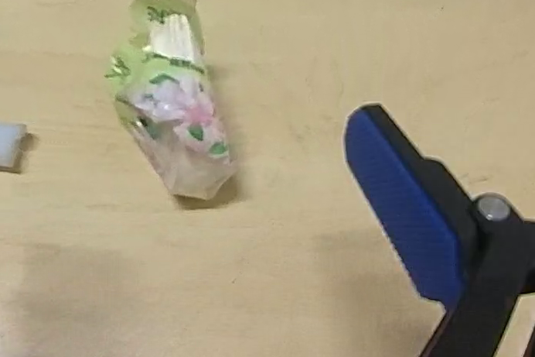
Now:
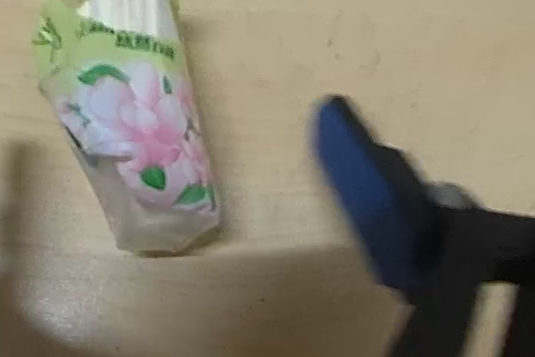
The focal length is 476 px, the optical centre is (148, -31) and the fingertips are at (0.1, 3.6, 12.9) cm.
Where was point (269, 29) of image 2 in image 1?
[265, 72]
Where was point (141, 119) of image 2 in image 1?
[188, 101]
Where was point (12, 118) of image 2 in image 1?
[91, 127]
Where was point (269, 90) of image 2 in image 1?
[266, 108]
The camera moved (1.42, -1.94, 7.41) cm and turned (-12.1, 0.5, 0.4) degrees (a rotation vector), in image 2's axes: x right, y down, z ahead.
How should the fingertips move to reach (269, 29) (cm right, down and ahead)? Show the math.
In image 1: (265, 72)
Lens distortion: small
Corrected for the turn = (265, 72) rotated by (12.1, -0.5, -0.4) degrees = (258, -31)
Parallax in y = -31 - 29 = -60 px
Pixels from centre = -31 - (-31) = 0 px
Depth = (focal length * move down - pixels from centre * move ahead) / parallax = (476 * (-1.94) - 0 * 7.41) / (-60) = (-923.44 - 0) / (-60) = -923.44 / (-60) = 15.4 cm
Right of the camera = (x - centre x) * depth / focal length = (269 - 148) * 15.4 / 476 = 3.9 cm
Down from the camera = (y - centre y) * depth / focal length = (29 - (-31)) * 15.4 / 476 = 1.9 cm
Offset = (right, down, depth) - fingertips = (3.9, 1.9, 15.4) - (0.1, 3.6, 12.9) = (3.8, -1.7, 2.5) cm
If I closed now, would that point be between the fingertips? no
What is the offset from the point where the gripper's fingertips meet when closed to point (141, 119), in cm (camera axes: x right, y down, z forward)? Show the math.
In image 1: (188, 101)
Lens distortion: small
Corrected for the turn = (188, 101) rotated by (12.1, -0.5, -0.4) degrees = (183, -3)
Parallax in y = -3 - 119 = -122 px
Pixels from centre = -3 - (-31) = 28 px
Depth = (focal length * move down - pixels from centre * move ahead) / parallax = (476 * (-1.94) - 28 * 7.41) / (-122) = (-923.44 - 207.48) / (-122) = -1130.92 / (-122) = 9.3 cm
Right of the camera = (x - centre x) * depth / focal length = (141 - 148) * 9.3 / 476 = -0.1 cm
Down from the camera = (y - centre y) * depth / focal length = (119 - (-31)) * 9.3 / 476 = 2.9 cm
Offset = (right, down, depth) - fingertips = (-0.1, 2.9, 9.3) - (0.1, 3.6, 12.9) = (-0.2, -0.7, -3.6) cm
If I closed now, would that point be between the fingertips? maybe
